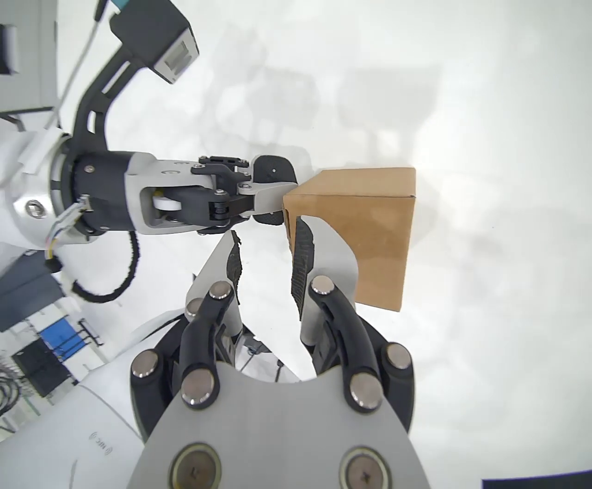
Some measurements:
Operator: If I'm looking through this camera, how far away is pixel <429, 373>?
(A) 45.6 centimetres
(B) 81.8 centimetres
(C) 25.4 centimetres
(D) 14.2 centimetres
Robot: C
Operator: If I'm looking through this camera, how far away is pixel <126, 374>?
(A) 78.7 centimetres
(B) 36.2 centimetres
(C) 7.7 centimetres
(D) 16.7 centimetres
Robot: B
Operator: If I'm looking through this camera, how far away is pixel <344, 320>?
(A) 13.9 centimetres
(B) 26.8 centimetres
(C) 7.2 centimetres
Robot: C
Operator: If I'm looking through this camera, how far away is pixel <499, 431>?
(A) 23.5 centimetres
(B) 11.7 centimetres
Robot: A
